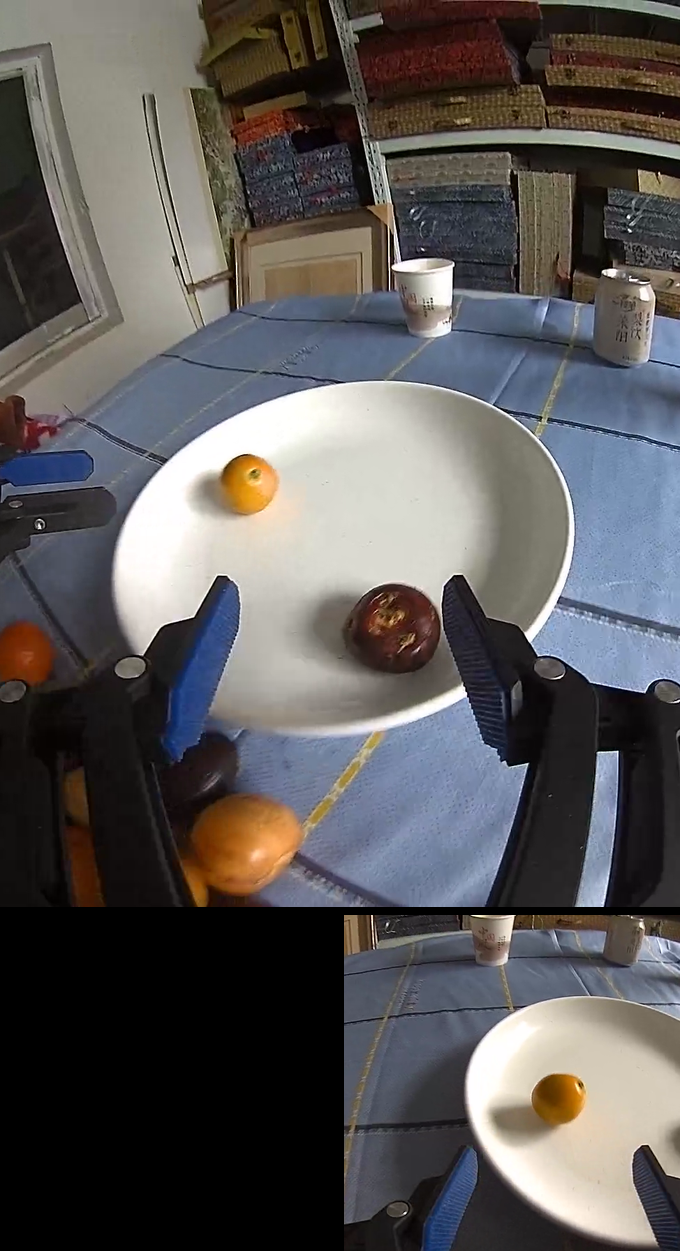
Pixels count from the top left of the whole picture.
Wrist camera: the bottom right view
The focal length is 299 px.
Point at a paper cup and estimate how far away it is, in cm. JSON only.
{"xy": [492, 936], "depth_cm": 40.4}
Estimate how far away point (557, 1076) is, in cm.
20.7
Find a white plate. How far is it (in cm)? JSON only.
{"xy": [656, 1029], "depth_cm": 31.2}
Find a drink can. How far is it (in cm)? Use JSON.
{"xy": [625, 937], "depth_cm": 45.4}
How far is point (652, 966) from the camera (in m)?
0.516
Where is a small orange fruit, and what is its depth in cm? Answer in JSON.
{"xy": [558, 1105], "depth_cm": 20.2}
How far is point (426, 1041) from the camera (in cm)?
29.3
